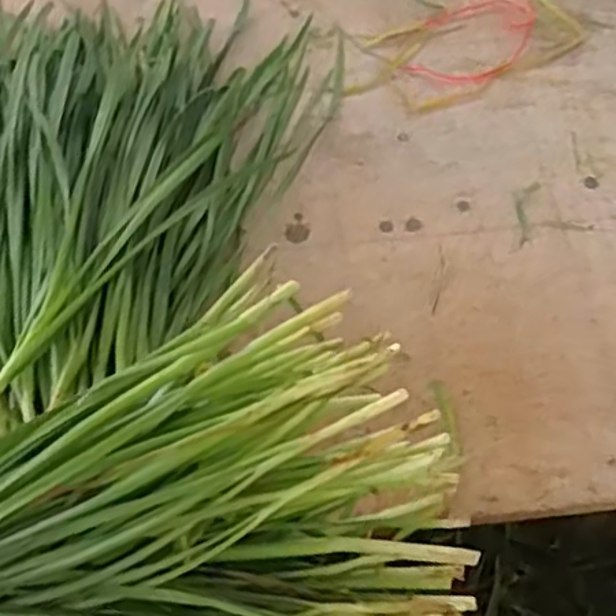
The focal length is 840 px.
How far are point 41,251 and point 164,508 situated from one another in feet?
0.784

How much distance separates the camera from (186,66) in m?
0.684

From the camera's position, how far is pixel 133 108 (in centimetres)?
61.5

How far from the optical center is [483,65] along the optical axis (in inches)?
26.92

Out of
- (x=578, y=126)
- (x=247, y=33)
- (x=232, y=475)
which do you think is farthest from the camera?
(x=247, y=33)

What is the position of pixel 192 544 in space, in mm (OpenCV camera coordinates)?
(-44, 90, 316)

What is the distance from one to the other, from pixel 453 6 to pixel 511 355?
0.357 metres

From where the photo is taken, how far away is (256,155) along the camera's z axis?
2.078 feet

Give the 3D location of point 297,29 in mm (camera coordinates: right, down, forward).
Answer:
(-8, -236, 720)

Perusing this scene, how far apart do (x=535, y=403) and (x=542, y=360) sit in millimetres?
31

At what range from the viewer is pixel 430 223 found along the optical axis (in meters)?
0.589

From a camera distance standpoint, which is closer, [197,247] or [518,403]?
[518,403]

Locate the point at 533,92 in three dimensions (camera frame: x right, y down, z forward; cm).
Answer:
(17.8, -17.0, 66.1)

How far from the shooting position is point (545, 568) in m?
0.753

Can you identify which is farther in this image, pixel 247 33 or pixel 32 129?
pixel 247 33

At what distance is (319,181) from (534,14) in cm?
26.2

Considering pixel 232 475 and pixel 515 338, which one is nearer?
pixel 232 475

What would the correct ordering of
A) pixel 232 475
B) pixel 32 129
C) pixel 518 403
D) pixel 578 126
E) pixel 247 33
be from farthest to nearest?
pixel 247 33 > pixel 578 126 > pixel 32 129 > pixel 518 403 > pixel 232 475

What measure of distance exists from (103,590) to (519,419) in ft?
0.899

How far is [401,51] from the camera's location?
70.0 cm

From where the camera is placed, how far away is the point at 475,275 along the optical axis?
0.559 metres

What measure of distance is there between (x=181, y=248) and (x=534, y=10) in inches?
15.24

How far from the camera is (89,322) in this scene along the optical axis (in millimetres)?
471
